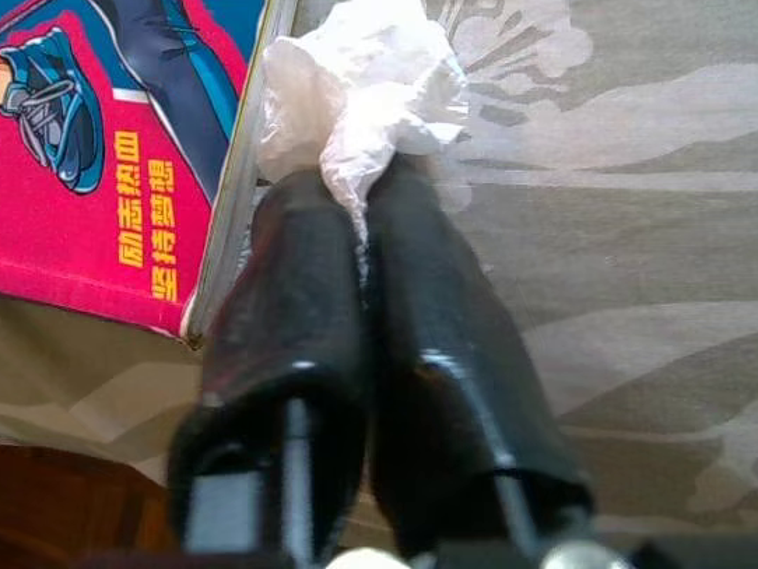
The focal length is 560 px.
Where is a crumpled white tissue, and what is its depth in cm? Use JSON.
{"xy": [365, 94], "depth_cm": 9.9}
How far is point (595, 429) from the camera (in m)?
0.092
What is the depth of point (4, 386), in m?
0.151
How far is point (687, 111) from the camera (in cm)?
9.6
